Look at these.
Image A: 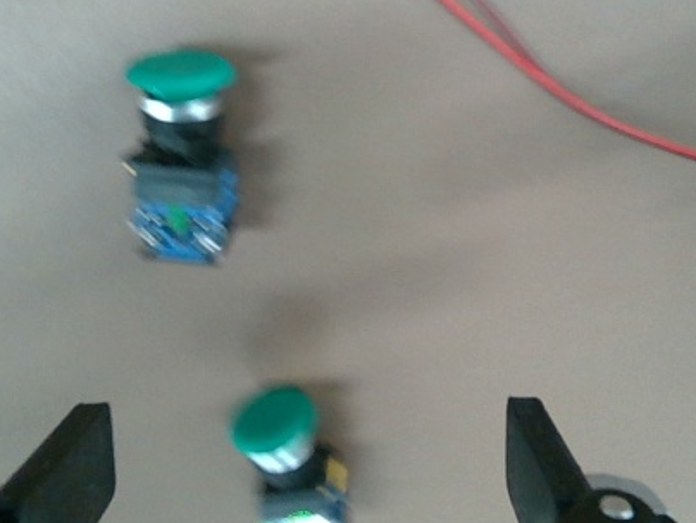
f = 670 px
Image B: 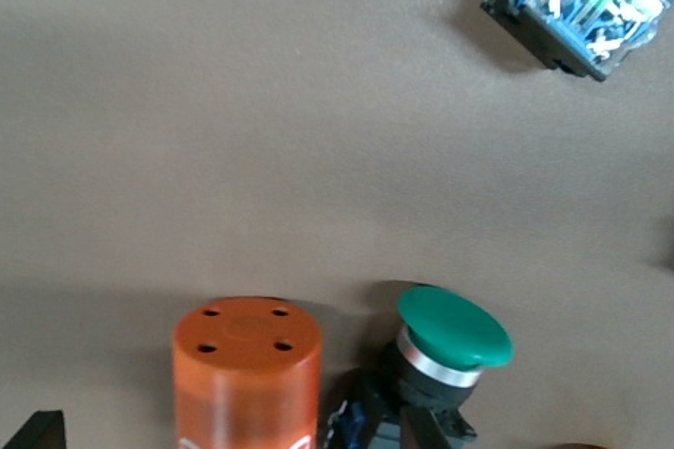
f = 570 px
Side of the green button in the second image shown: right.
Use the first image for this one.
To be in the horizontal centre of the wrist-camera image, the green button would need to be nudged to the right.
